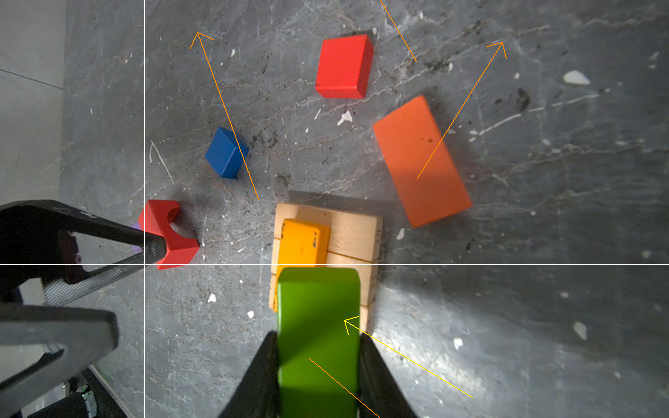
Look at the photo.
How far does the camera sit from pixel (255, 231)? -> 20.0cm.
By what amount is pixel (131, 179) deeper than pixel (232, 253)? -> 9.6cm.
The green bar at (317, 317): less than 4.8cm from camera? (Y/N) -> N.
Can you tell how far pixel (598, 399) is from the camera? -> 10.1cm.
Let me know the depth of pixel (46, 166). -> 47.5cm.
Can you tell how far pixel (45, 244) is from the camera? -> 15.2cm.
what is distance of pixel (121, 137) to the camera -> 32.5cm.
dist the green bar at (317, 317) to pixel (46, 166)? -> 68.9cm.
